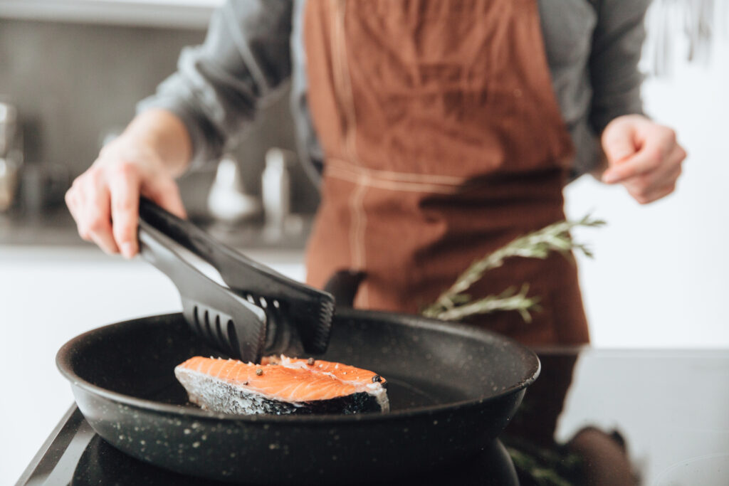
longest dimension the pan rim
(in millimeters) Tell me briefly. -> About 250 millimetres, I think.
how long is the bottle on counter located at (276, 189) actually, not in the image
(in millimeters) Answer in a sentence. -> I make the bottle on counter located at (276, 189) about 159 millimetres.
